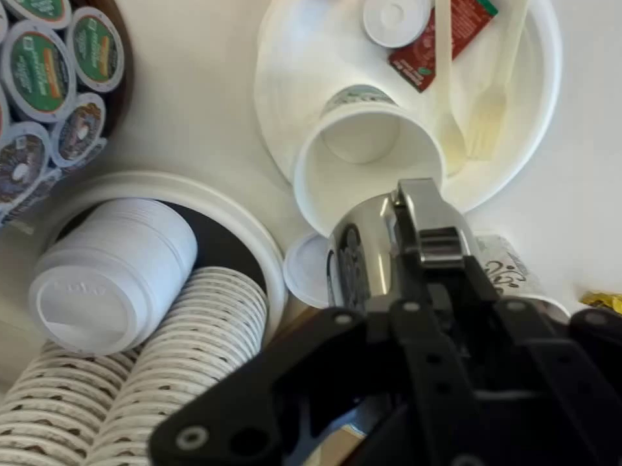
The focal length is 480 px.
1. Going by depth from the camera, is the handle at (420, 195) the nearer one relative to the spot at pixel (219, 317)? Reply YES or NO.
YES
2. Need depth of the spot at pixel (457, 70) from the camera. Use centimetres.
Around 34.3 centimetres
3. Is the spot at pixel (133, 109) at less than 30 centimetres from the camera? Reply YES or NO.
NO
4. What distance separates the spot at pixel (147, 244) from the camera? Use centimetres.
Around 36.0 centimetres
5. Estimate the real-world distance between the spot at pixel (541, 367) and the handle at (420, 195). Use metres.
Around 0.097 metres
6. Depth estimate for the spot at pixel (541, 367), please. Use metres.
Around 0.091 metres
